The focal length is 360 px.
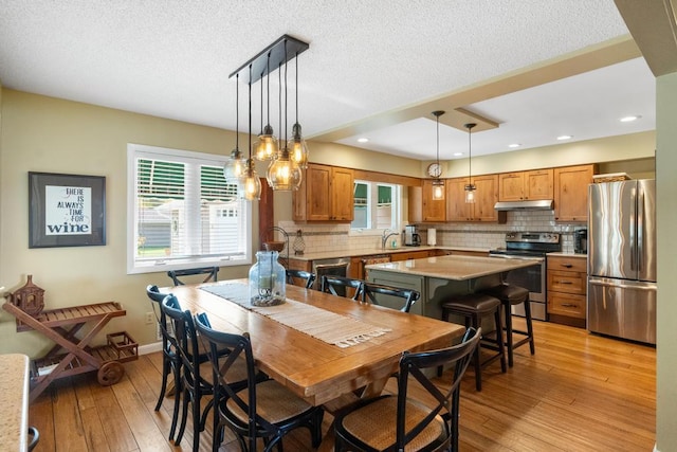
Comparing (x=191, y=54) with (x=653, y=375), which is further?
(x=653, y=375)

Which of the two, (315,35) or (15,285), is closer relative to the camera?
(315,35)

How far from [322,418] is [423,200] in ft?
16.4

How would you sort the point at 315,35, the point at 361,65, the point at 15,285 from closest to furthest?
the point at 315,35, the point at 361,65, the point at 15,285

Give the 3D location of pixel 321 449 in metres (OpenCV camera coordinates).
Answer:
(-0.09, 1.13, 1.82)

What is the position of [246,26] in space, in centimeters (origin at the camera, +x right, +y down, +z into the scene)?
(-52, -113, 204)

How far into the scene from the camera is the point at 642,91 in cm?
312

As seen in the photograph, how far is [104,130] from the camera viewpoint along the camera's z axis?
3363 millimetres

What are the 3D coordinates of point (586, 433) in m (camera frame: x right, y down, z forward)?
(1.55, 1.30, 2.25)

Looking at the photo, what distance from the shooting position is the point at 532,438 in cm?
220

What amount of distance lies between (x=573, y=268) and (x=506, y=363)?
215cm

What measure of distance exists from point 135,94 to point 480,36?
2.73 m

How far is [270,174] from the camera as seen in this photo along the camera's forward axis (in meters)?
2.26

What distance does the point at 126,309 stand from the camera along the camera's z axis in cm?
349

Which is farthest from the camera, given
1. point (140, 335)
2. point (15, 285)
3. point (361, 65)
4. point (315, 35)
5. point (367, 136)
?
point (367, 136)

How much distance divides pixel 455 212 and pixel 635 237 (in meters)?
2.74

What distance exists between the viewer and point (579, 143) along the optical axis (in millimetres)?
5008

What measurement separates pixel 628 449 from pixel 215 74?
3.62m

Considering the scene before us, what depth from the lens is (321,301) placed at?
252 cm

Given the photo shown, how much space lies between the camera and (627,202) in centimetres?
392

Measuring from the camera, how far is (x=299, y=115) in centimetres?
375

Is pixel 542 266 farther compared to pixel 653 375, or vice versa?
pixel 542 266

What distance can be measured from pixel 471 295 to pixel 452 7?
229 centimetres
